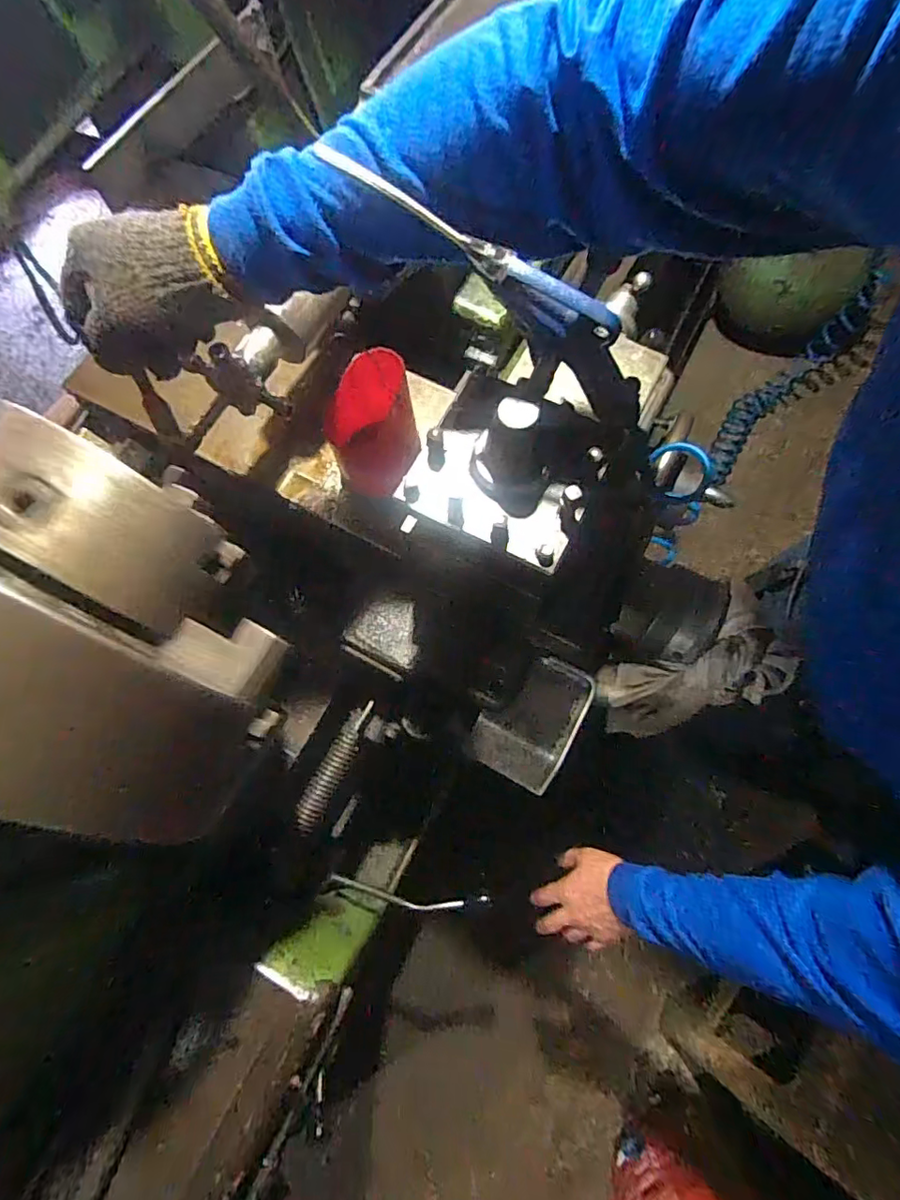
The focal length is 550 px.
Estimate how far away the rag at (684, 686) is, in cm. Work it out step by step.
Edges: (609, 733), (770, 626)
Real span ≈ 20.9 cm
Span in the image = √((770 − 609)² + (733 − 626)²) = 193 px
Depth = focal length × real span / span in the image = 550 × 20.9 / 193 = 59.6 cm
